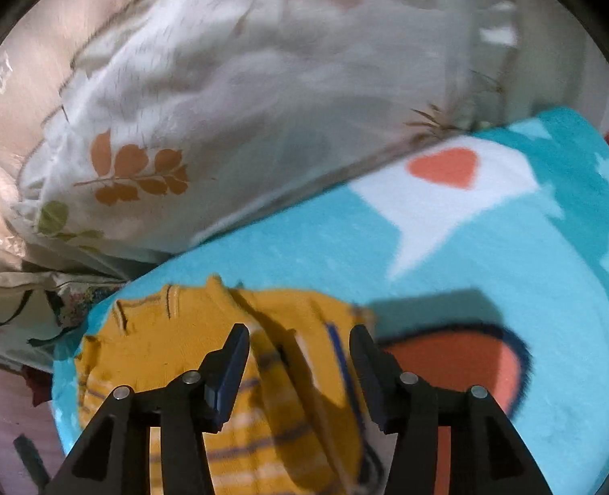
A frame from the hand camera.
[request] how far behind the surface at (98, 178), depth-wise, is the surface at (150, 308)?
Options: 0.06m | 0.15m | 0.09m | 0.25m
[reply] 0.09m
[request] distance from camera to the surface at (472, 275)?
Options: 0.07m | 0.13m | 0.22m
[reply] 0.13m
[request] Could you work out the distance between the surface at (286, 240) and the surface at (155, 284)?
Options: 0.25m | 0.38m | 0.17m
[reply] 0.17m
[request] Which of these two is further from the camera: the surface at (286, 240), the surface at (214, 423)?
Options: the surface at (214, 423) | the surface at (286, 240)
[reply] the surface at (286, 240)
